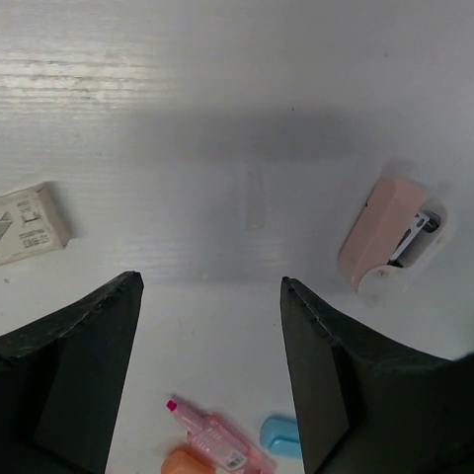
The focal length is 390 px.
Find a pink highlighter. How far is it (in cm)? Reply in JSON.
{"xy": [211, 434], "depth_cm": 26.5}
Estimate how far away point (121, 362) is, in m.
0.126
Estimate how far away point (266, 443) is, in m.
0.271
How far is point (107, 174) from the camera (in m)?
0.195
